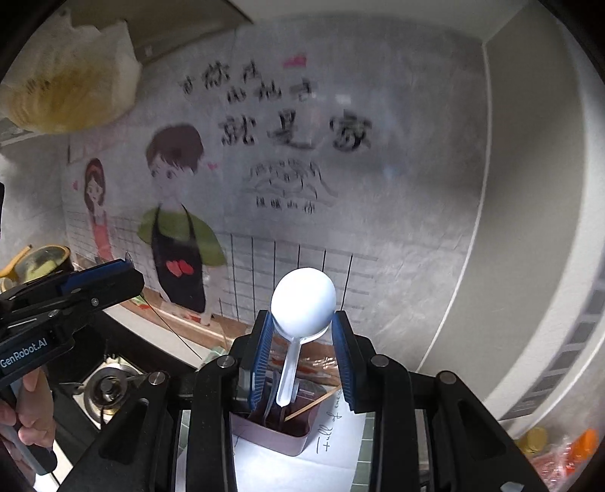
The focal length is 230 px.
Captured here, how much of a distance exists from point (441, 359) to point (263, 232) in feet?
1.207

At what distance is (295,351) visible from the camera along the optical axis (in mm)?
119

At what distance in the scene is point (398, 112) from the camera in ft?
0.817

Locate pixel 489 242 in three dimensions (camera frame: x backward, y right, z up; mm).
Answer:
(-233, 247, 19)

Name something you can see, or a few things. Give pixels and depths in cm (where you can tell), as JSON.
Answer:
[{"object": "gas stove burner", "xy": [108, 386]}, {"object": "white plastic spoon", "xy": [303, 303], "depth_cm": 11.9}]

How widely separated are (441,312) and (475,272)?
10.6 centimetres

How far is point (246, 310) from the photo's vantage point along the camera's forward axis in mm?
453

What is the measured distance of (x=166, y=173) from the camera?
38.1 cm

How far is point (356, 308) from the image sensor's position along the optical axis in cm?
38.1

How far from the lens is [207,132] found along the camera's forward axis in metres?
0.329

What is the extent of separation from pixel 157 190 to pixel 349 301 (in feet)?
1.433

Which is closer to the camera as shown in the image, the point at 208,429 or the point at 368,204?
the point at 208,429

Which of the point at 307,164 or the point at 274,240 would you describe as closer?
the point at 307,164

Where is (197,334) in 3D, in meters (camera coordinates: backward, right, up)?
(-0.522, -0.262, -0.196)

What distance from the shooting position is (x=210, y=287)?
1.497ft

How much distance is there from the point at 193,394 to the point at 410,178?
325 millimetres

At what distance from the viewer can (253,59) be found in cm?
26.0

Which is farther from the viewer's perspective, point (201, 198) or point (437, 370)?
point (201, 198)
